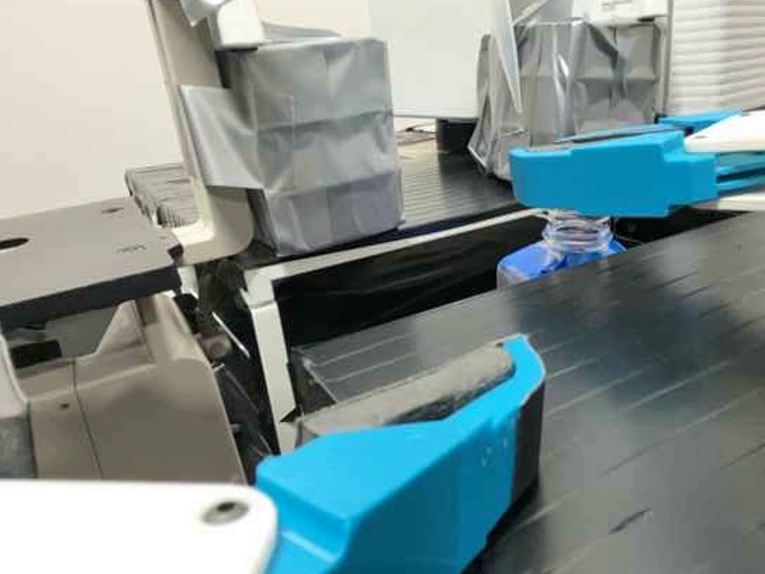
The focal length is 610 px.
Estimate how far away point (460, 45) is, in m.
0.55
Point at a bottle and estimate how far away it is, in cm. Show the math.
Location: (577, 238)
Edges: (508, 254), (609, 225)
Span in pixels = √((609 - 508)² + (254 - 225)²) = 105 px
Physical span ≈ 6.1 cm
Depth = focal length · physical span / span in pixels = 610 · 6.1 / 105 = 35.4 cm
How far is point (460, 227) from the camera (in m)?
0.42
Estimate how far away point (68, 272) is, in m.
0.28
